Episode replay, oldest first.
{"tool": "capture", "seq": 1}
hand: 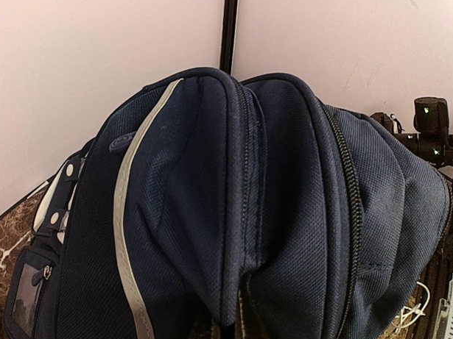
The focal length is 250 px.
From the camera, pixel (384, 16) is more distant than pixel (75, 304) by 14.2 in.
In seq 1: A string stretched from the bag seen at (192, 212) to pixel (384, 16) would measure 26.2 in.
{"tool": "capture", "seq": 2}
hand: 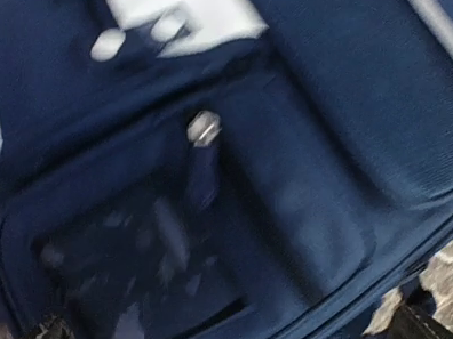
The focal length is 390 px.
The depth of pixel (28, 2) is 8.0 in.
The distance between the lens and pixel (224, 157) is 6.9 in.
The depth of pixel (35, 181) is 7.1 in.
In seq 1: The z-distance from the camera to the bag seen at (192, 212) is 3.5 in.
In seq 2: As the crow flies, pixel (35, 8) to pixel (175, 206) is 5.7 in.
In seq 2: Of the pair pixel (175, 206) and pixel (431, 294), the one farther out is pixel (431, 294).
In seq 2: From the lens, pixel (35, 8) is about 7.9 in away.
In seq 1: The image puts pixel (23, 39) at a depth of 11.5 in.
